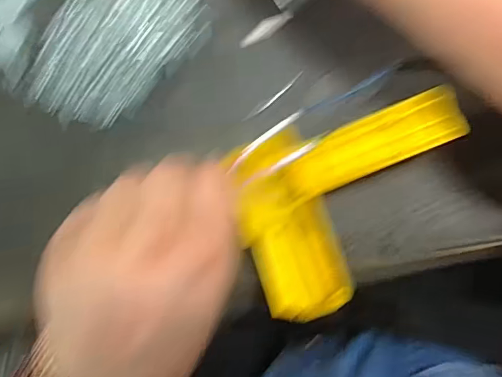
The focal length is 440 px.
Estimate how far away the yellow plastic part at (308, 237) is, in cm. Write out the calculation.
Edge pixels: (238, 192), (468, 131)
Actual size ≈ 15.0 cm
Apparent size = √((468 - 238)² + (192 - 131)²) = 238 px
Distance = focal length · actual size / apparent size = 440 · 15.0 / 238 = 27.7 cm
